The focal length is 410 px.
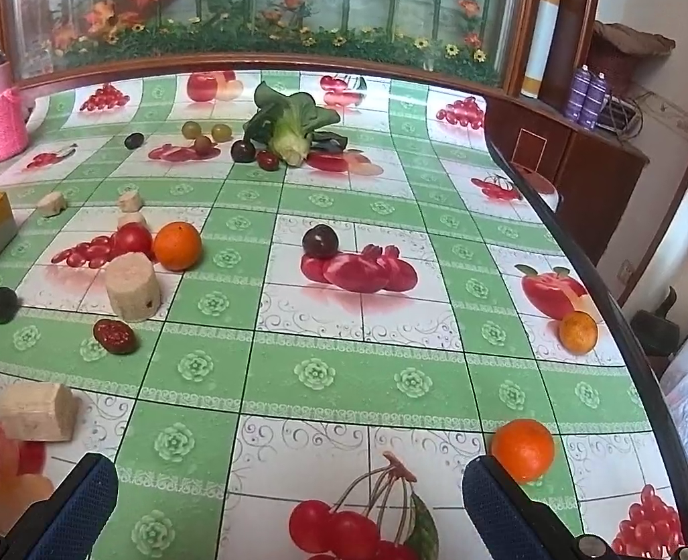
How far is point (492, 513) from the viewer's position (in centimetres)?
8.4

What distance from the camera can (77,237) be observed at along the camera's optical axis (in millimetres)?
296

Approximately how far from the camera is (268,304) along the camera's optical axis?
26.5 cm

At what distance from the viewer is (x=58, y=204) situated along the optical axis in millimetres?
318

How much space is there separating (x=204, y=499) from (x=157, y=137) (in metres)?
0.471

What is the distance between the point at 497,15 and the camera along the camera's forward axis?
1154 millimetres

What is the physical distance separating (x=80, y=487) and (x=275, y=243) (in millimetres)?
259

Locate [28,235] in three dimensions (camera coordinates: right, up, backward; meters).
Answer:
(-0.280, 0.051, -0.292)

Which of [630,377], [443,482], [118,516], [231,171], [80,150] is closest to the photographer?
[118,516]

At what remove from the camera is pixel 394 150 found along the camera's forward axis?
0.524m

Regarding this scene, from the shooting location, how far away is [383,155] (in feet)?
1.644

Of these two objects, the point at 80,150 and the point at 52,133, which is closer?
the point at 80,150

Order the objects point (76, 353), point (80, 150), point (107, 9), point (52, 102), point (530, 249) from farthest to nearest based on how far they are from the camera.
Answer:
point (107, 9) > point (52, 102) > point (80, 150) > point (530, 249) > point (76, 353)

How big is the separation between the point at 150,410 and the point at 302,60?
121.5 cm

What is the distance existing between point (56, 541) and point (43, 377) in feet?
0.582

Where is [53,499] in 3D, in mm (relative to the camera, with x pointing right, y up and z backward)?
(-63, -47, -64)

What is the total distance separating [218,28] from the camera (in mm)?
1130

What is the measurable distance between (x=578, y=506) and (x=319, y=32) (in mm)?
1361

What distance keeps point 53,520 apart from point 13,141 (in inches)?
23.79

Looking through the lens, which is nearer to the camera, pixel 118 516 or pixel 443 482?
pixel 118 516

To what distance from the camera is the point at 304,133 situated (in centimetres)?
44.9

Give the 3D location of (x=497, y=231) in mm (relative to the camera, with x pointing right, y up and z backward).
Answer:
(156, 53, -398)

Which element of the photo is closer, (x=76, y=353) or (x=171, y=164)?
(x=76, y=353)
